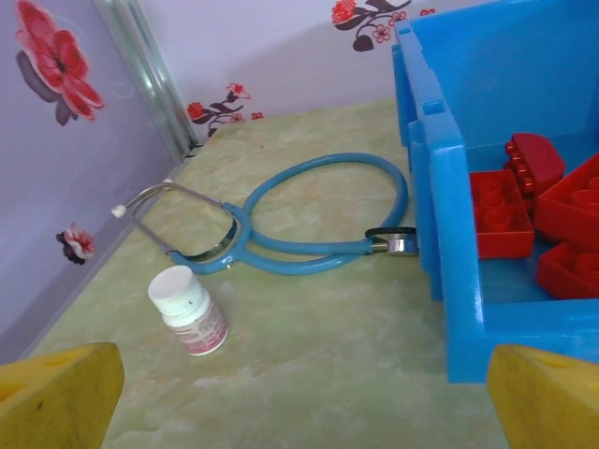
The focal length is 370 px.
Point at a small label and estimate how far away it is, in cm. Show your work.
Location: (204, 334)
Endpoints: (183, 344), (223, 319)
Apparent size = √((223 − 183)² + (344 − 319)²) = 47 px
Real size ≈ 2.6 cm
Depth = focal length × real size / apparent size = 370 × 2.6 / 47 = 20.5 cm
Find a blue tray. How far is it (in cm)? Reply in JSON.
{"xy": [488, 72], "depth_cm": 27.5}
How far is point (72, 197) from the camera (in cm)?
38.2
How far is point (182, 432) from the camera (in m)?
0.183
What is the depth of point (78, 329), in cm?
26.3
